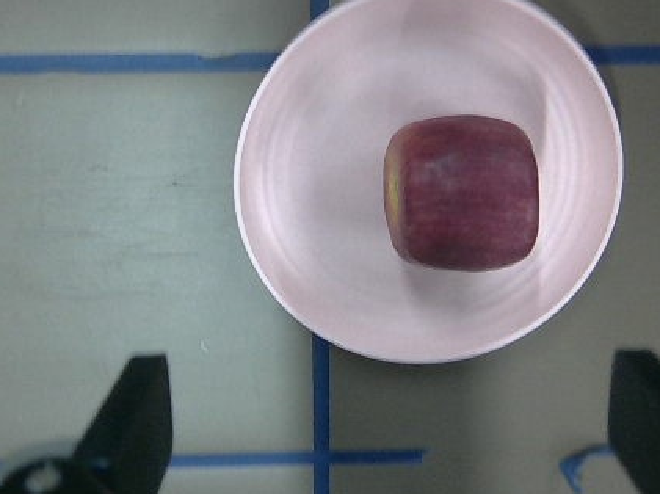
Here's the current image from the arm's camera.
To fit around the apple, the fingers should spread 2.8 inches.
